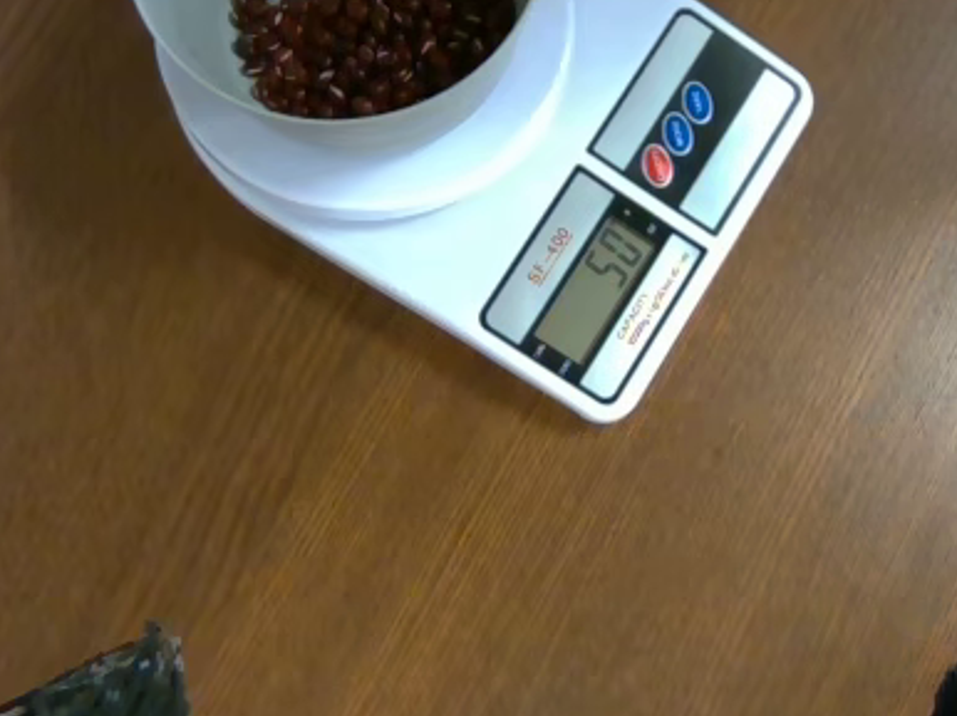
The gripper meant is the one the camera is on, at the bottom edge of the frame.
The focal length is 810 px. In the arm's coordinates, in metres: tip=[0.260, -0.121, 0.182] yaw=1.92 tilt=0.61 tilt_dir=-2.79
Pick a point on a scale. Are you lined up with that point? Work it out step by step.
Scale: at (546, 226)
Spot straight below the gripper: (568, 587)
Error right in the image ≈ -0.010 m
Error up in the image ≈ 0.125 m
Image right, in the arm's axes = (cos(yaw), sin(yaw)) = (cos(1.92), sin(1.92)) = (-0.342, 0.940)
Image up, in the arm's axes = (-sin(yaw), cos(yaw)) = (-0.940, -0.342)
Move = error right × image right + error up × image up = -0.010 × (-0.342, 0.940) + 0.125 × (-0.940, -0.342) = (-0.114, -0.052) m
Goal = tip + move = (0.260, -0.121) + (-0.114, -0.052) = (0.146, -0.173) m
Length of the move = √((-0.114)² + (-0.052)²) = 0.125 m
Lined up (within 0.02 m)? 0.125 ≥ 0.02, so no
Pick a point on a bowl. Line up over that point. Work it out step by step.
Bowl: at (199, 26)
Spot straight below the gripper: (568, 587)
Error right in the image ≈ -0.118 m
Error up in the image ≈ 0.173 m
Image right, in the arm's axes = (cos(yaw), sin(yaw)) = (cos(1.92), sin(1.92)) = (-0.342, 0.940)
Image up, in the arm's axes = (-sin(yaw), cos(yaw)) = (-0.940, -0.342)
Move = error right × image right + error up × image up = -0.118 × (-0.342, 0.940) + 0.173 × (-0.940, -0.342) = (-0.122, -0.170) m
Goal = tip + move = (0.260, -0.121) + (-0.122, -0.170) = (0.138, -0.291) m
Length of the move = √((-0.122)² + (-0.170)²) = 0.209 m
Lined up to begin with (within 0.02 m)? 0.209 ≥ 0.02, so no
